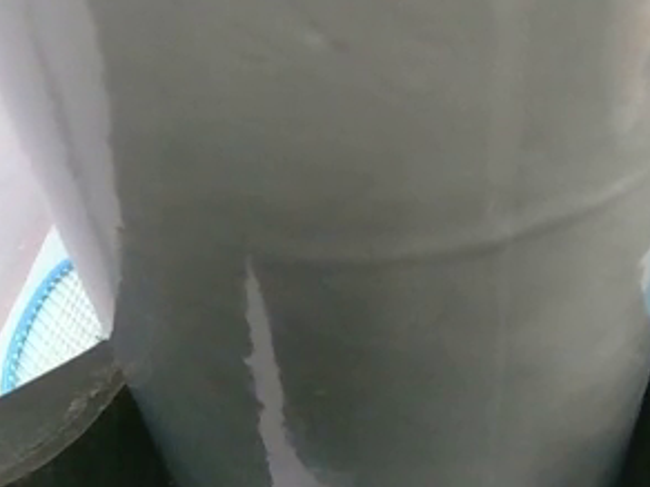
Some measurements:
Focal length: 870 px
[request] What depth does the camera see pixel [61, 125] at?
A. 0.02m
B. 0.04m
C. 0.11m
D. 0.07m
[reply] D
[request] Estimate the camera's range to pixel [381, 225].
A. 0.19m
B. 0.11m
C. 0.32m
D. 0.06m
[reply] D
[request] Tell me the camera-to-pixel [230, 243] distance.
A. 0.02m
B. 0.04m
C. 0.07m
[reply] C
